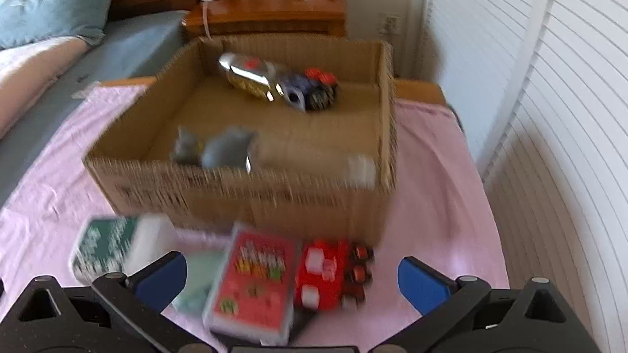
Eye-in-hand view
With the camera turning leftward, would whatever is at the centre of the current view leave the shot later or earlier than the cardboard box near (140, 151)?
earlier
For a grab at the centre of this view, which way should the robot correct to get the cardboard box near (140, 151), right or left?
left
